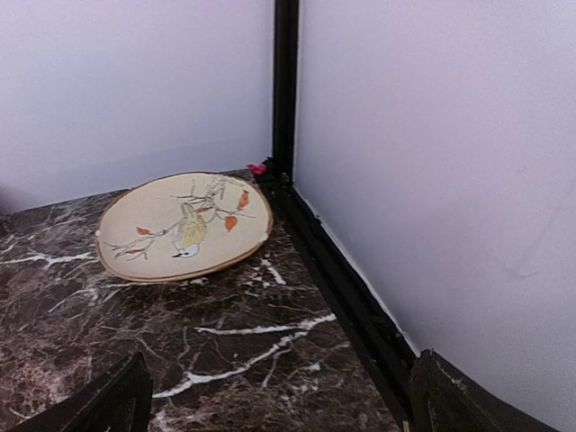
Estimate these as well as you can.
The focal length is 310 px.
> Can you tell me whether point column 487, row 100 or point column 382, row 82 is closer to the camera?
point column 487, row 100
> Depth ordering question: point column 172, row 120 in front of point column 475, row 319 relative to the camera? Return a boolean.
false
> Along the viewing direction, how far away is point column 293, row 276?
29.0 centimeters
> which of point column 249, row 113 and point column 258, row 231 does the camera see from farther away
point column 249, row 113
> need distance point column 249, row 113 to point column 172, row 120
12.3 centimeters
